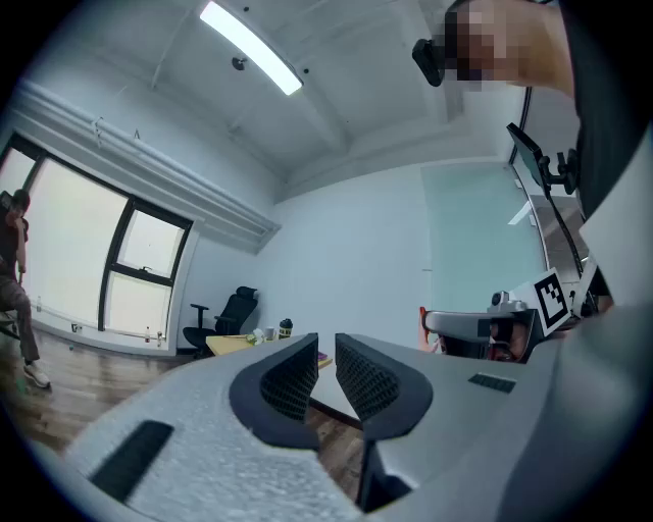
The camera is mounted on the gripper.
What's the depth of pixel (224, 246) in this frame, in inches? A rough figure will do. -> 79 in
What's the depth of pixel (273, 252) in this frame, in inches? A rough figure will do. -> 85 in
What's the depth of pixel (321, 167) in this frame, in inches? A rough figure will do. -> 92 in
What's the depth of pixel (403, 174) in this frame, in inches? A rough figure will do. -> 55 in
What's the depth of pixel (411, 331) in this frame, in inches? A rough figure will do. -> 40 in
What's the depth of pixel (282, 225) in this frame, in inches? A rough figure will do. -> 88 in
